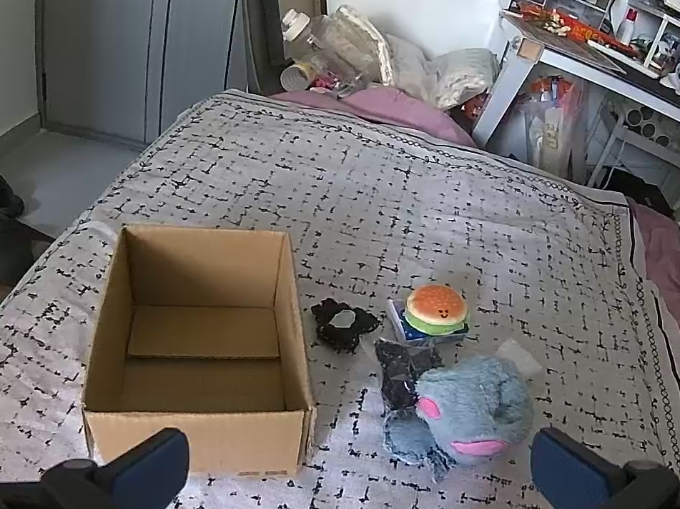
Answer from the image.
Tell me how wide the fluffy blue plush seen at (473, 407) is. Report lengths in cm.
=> Around 12.4 cm across.
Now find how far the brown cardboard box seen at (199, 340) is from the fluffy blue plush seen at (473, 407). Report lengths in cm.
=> My estimate is 25.5 cm.
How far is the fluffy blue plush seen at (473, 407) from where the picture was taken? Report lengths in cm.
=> Looks like 39.2 cm.
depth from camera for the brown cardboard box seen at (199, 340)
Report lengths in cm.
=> Depth: 47.8 cm.
